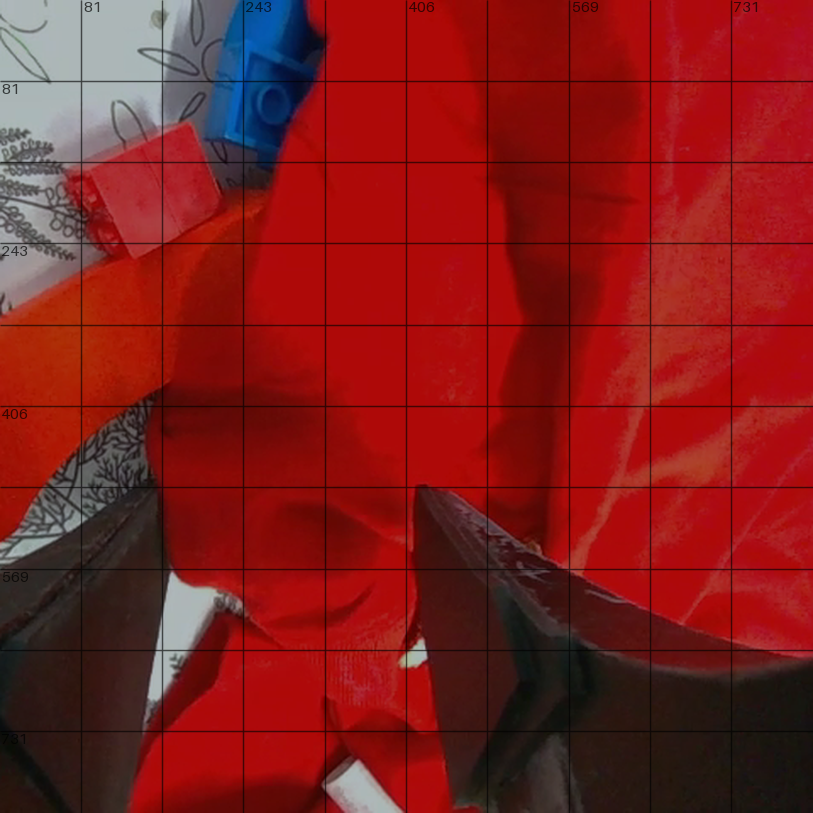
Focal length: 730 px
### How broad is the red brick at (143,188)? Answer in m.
0.022 m

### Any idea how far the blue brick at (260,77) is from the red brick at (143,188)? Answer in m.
0.028 m

